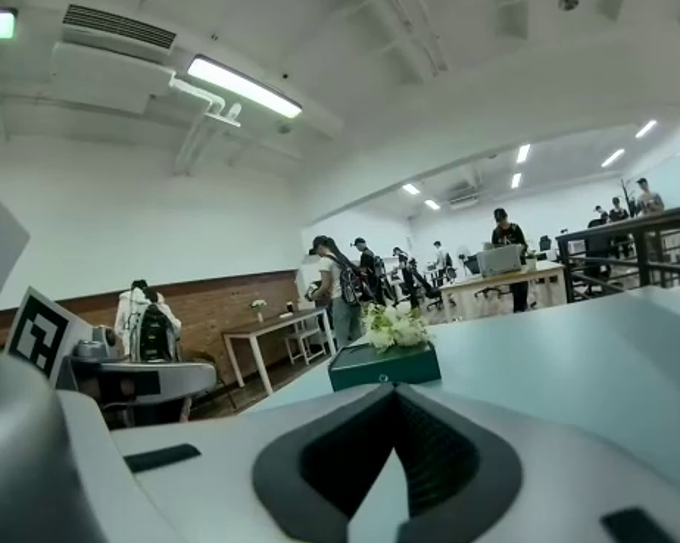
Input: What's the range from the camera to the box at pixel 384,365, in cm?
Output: 43.3
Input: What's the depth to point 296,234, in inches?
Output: 149.5
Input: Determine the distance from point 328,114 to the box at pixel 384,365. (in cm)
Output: 335.8
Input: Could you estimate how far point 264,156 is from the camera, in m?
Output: 3.317
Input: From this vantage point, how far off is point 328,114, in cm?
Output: 279.2
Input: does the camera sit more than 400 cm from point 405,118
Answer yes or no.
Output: No.
